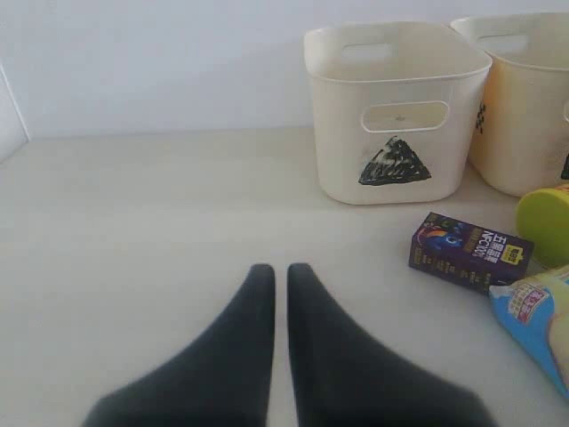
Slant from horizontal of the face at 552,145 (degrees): 85
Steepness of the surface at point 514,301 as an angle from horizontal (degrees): 69
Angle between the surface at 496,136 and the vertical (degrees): 3
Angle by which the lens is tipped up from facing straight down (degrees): 56
